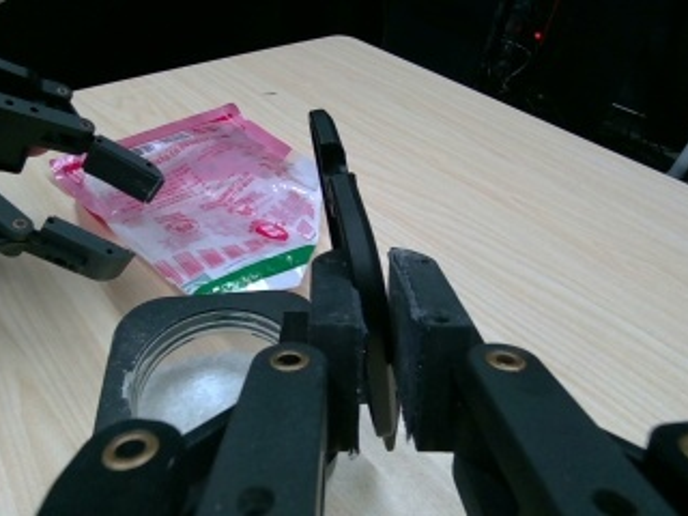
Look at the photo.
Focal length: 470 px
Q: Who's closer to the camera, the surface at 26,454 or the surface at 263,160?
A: The surface at 26,454.
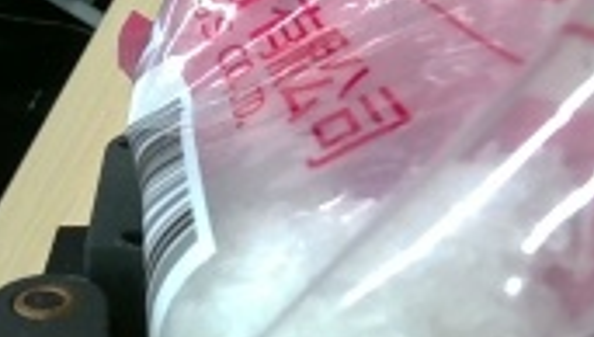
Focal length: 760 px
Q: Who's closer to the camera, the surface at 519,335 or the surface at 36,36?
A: The surface at 519,335.
